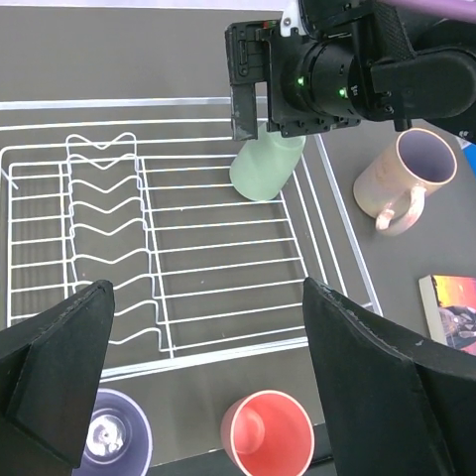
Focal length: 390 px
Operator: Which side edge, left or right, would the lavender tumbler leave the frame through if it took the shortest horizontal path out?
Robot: Left.
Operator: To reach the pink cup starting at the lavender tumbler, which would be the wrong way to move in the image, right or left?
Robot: Left.
